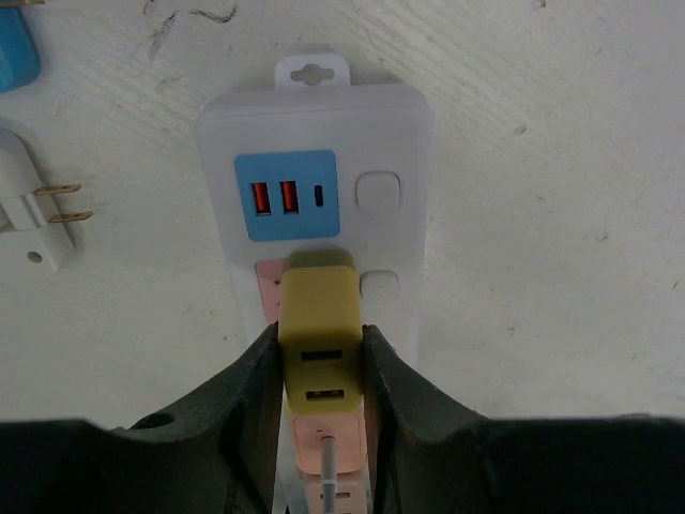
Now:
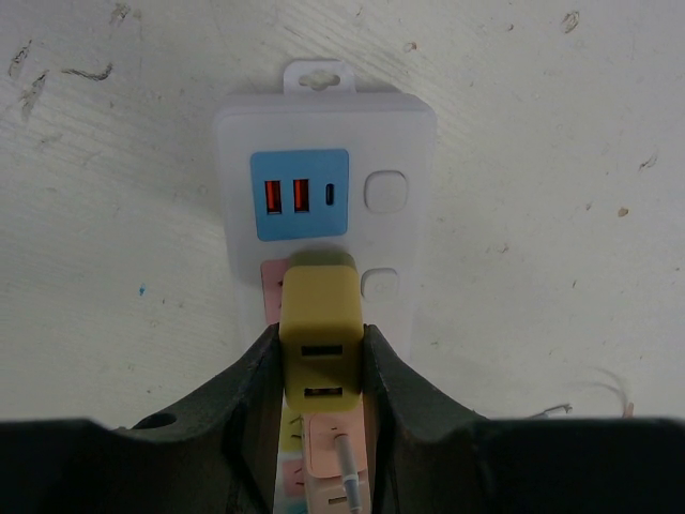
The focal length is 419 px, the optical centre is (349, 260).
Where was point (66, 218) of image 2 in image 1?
[174, 159]
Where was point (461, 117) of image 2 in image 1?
[581, 87]
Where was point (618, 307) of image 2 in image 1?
out of view
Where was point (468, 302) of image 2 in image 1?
[554, 290]
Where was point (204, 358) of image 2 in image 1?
hidden
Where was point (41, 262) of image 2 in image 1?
[146, 200]
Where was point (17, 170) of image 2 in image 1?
[138, 108]
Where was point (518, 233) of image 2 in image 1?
[621, 222]
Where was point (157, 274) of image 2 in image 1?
hidden
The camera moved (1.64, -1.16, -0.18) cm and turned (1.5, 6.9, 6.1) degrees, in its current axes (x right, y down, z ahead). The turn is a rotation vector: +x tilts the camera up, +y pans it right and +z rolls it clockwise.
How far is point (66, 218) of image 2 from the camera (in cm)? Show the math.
In image 1: (174, 159)
Lens distortion: small
Corrected for the turn = (174, 159) rotated by (-1.5, -6.9, -6.1) degrees = (103, 188)
Disparity in x = 103 - 66 = 37 px
Pixels from centre = 103 - 349 = -246 px
Depth = (focal length · move right - pixels from centre · move ahead) / disparity = (419 · 1.64 - (-246) · (-0.18)) / 37 = (687.16 - 44.28) / 37 = 642.88 / 37 = 17.4 cm
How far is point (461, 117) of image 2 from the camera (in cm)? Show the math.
In image 1: (581, 87)
Lens distortion: small
Corrected for the turn = (581, 87) rotated by (-1.5, -6.9, -6.1) degrees = (500, 89)
Disparity in x = 500 - 461 = 39 px
Pixels from centre = 500 - 349 = 151 px
Depth = (focal length · move right - pixels from centre · move ahead) / disparity = (419 · 1.64 - 151 · (-0.18)) / 39 = (687.16 - (-27.18)) / 39 = 714.34 / 39 = 18.3 cm
